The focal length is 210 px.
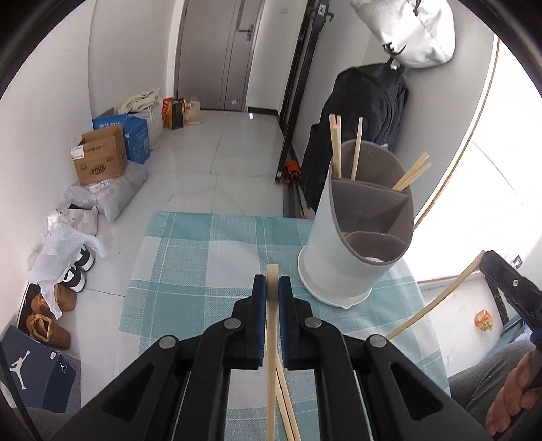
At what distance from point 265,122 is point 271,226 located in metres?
1.941

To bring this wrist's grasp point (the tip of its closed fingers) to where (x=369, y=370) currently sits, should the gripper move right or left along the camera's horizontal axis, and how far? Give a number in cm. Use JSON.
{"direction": "right", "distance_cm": 3.5}

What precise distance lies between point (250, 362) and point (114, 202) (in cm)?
97.9

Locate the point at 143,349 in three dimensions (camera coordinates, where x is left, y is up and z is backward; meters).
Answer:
(0.137, -0.127, -0.168)

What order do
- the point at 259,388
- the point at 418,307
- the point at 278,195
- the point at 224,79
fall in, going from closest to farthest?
the point at 259,388, the point at 418,307, the point at 278,195, the point at 224,79

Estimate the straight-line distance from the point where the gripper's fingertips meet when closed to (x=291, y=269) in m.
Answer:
0.158

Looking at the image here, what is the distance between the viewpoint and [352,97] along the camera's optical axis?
393mm

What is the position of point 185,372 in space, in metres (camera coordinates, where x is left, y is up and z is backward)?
(0.032, -0.053, -0.061)

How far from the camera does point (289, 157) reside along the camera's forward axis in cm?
132.9

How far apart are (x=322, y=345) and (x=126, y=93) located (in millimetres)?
1779

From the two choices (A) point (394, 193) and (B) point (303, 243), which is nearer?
(A) point (394, 193)

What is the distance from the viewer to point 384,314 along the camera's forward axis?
25.0cm

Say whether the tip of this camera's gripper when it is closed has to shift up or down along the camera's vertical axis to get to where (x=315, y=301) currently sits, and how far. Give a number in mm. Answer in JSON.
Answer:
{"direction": "down", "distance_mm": 55}

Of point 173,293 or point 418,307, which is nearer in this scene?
point 173,293

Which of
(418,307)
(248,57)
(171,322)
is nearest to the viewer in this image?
(171,322)

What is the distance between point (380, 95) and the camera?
329 mm

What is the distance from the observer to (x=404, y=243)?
19.1 centimetres

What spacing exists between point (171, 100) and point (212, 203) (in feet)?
3.936

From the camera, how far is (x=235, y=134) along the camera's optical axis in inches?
62.76

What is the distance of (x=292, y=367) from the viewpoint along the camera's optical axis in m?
0.064

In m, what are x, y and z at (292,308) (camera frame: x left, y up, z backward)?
(-0.009, -0.033, -0.085)

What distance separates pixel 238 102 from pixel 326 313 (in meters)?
2.454

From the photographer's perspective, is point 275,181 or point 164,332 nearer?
point 164,332

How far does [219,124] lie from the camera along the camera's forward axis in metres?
1.737

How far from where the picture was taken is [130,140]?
2.903ft

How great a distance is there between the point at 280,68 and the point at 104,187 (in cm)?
207.5

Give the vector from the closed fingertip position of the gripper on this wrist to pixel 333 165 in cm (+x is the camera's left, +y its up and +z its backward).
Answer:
(-6.3, 10.0, -6.3)
